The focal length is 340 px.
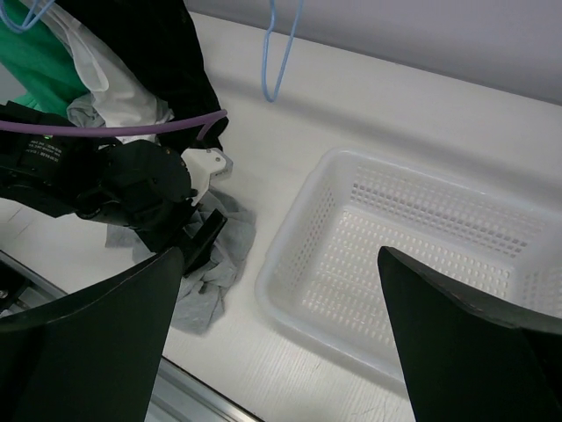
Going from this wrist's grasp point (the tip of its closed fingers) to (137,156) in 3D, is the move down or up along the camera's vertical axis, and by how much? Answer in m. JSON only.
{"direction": "up", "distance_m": 0.074}

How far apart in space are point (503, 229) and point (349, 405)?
12.19 inches

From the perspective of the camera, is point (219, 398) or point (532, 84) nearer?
point (219, 398)

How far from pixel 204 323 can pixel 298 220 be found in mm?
203

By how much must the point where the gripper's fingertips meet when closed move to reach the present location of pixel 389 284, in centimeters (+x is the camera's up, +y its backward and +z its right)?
(-1.0, 1.2, 4.4)

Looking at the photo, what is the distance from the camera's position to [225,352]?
0.471 m

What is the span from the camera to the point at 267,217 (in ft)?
1.868

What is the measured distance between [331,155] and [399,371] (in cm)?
29.0

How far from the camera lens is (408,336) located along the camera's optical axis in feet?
0.382

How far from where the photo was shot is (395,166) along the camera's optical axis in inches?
18.60

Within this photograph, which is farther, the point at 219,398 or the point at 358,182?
the point at 358,182

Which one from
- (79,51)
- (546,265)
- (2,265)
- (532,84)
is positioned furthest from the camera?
(532,84)

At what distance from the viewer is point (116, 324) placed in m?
0.093

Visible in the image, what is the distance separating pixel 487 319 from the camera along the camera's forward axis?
2.85 inches

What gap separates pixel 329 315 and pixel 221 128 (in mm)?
404

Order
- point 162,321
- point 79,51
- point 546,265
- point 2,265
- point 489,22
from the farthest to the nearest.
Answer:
point 489,22, point 2,265, point 79,51, point 546,265, point 162,321

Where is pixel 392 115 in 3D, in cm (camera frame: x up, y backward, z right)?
(19.2, -65.7, 21.2)

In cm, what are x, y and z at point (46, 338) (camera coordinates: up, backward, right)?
(-2.4, -6.6, -4.6)

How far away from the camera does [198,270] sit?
472mm

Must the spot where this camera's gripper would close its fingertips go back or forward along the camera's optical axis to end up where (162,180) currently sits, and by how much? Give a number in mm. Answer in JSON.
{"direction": "forward", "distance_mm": 192}

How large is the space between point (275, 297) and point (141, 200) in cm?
19.4

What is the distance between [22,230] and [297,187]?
48.9 cm

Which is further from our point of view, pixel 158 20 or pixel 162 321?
pixel 158 20

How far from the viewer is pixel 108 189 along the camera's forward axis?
13.10 inches

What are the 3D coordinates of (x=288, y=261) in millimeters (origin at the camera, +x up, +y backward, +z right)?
(-60, -451, 8)

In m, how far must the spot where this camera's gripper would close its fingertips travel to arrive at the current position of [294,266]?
0.326

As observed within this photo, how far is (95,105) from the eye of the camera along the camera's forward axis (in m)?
0.579
